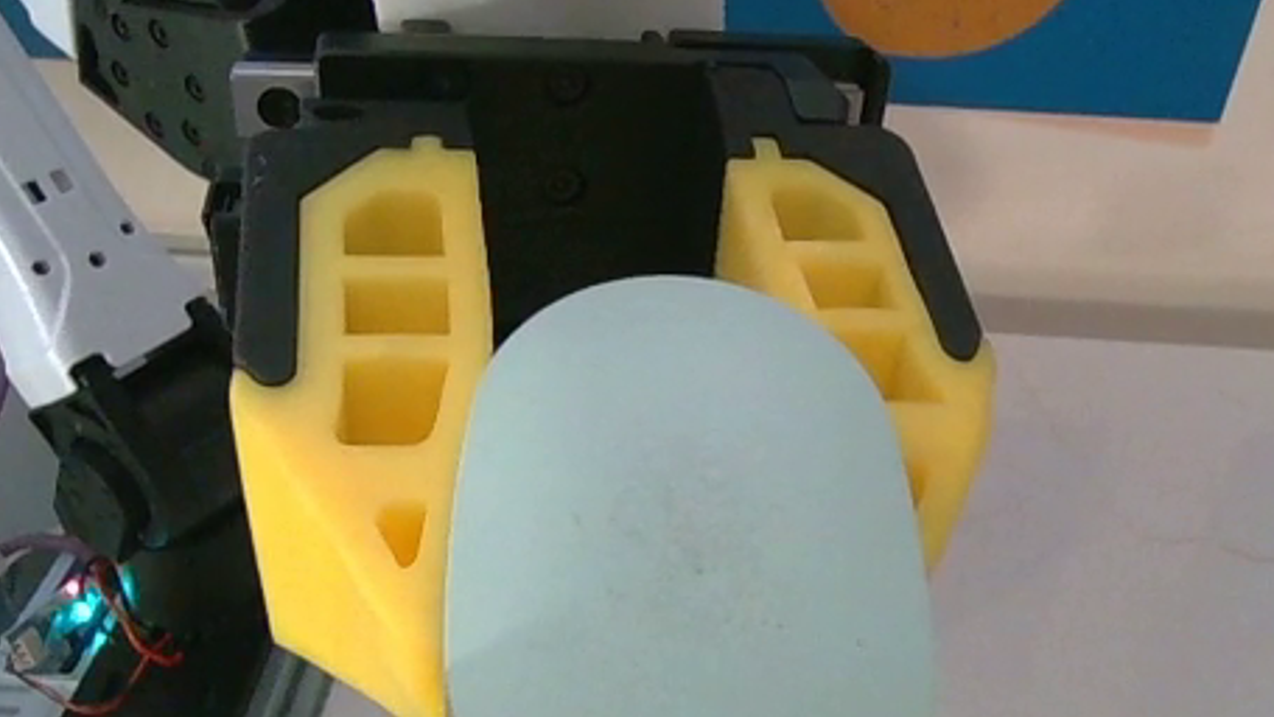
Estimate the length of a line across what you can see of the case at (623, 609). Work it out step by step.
Actual size ≈ 3.8 cm
Edge pixels: (446, 609), (931, 609)
Size in the image = 931 - 446 = 485 px
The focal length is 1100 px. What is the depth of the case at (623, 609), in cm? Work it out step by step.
Depth = focal length * actual size / size in the image = 1100 * 3.8 / 485 = 8.6 cm
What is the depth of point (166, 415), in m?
0.398
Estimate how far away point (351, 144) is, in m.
0.128
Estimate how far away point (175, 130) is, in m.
0.263
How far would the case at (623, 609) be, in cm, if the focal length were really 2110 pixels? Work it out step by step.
Depth = focal length * actual size / size in the image = 2110 * 3.8 / 485 = 16.5 cm
